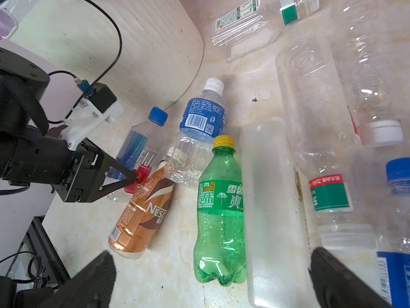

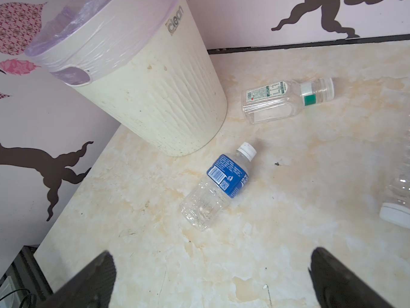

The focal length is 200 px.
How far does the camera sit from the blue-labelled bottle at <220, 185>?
Roughly 33.2 cm.
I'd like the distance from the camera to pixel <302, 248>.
Roughly 29.1 cm.
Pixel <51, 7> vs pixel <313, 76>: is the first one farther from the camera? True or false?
True.
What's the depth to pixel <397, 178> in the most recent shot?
Roughly 27.5 cm.
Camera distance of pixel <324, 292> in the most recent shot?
Roughly 8.5 cm.
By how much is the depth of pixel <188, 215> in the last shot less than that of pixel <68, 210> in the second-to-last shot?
14.3 cm.
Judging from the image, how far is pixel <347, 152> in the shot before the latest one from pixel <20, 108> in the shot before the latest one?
Roughly 31.8 cm.
